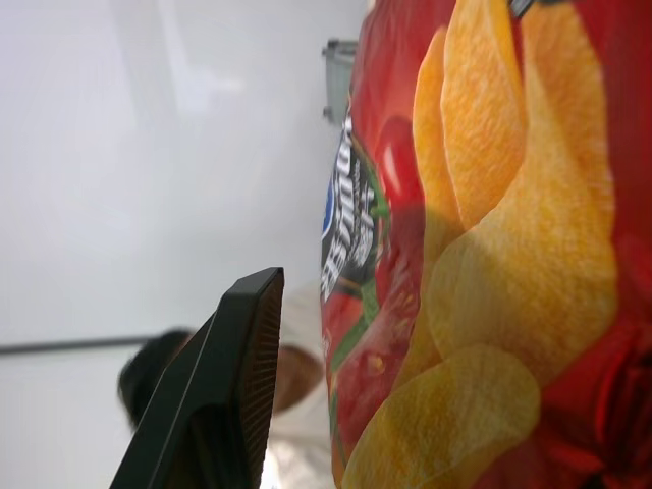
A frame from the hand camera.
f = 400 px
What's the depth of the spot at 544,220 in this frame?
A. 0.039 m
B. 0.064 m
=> B
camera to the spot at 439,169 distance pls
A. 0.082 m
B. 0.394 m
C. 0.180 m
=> A
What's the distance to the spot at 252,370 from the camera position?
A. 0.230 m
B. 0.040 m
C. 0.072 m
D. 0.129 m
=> C
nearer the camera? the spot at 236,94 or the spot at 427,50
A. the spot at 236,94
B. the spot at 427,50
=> B
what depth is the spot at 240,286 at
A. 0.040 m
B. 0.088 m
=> B
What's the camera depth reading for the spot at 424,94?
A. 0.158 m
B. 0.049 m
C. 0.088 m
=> C
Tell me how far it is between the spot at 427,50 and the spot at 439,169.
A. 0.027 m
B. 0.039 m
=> A
